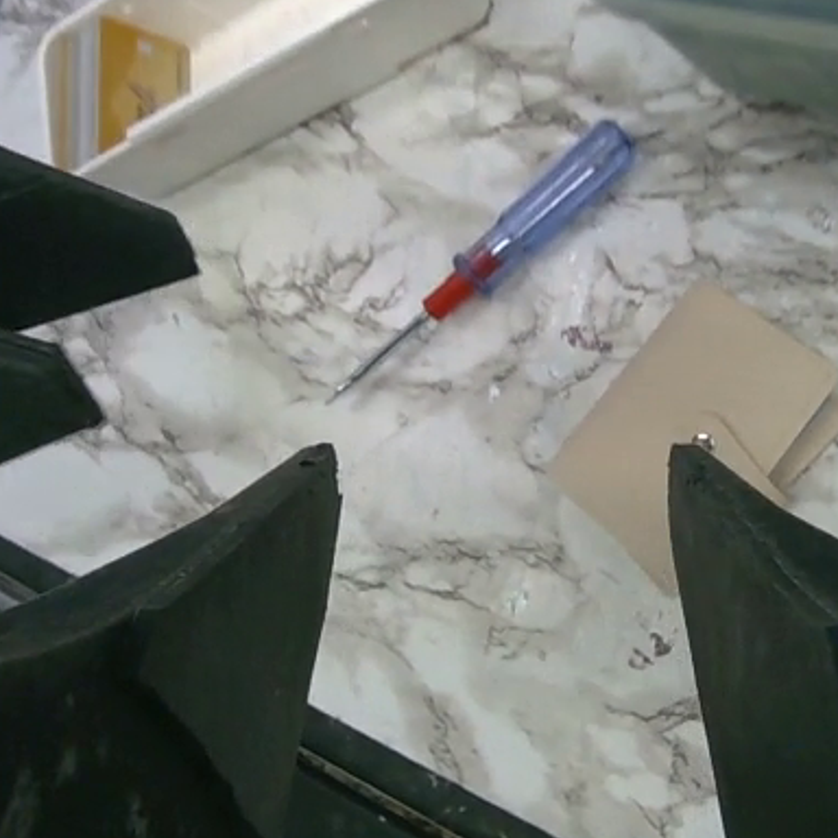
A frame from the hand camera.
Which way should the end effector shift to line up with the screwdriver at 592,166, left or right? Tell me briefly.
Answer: The answer is right.
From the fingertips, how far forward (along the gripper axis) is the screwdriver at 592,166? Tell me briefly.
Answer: I'd say 8.5 inches.
